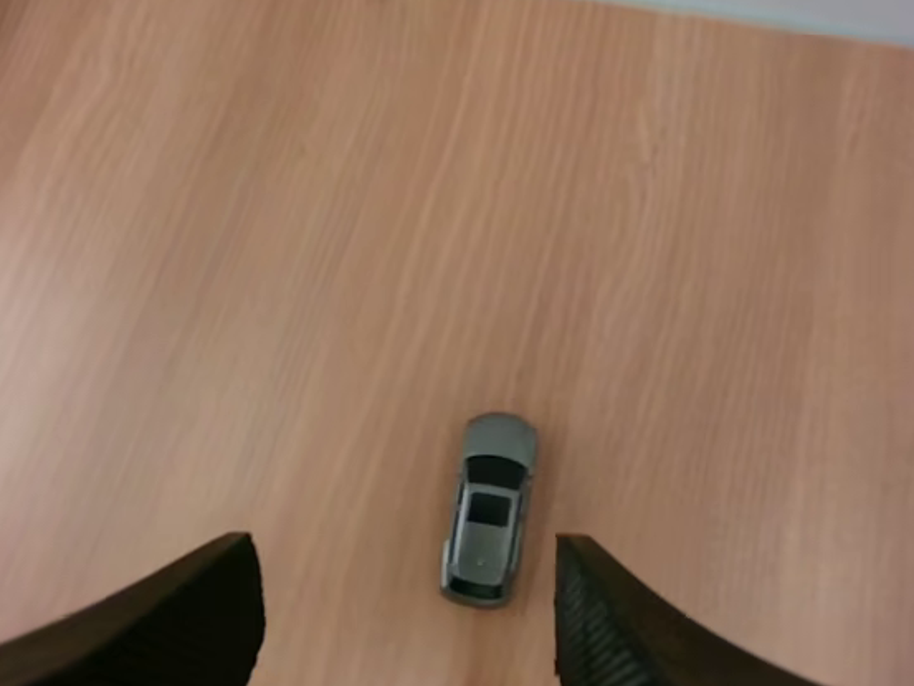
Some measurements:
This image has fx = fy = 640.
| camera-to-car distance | 9 in |
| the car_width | 1 in |
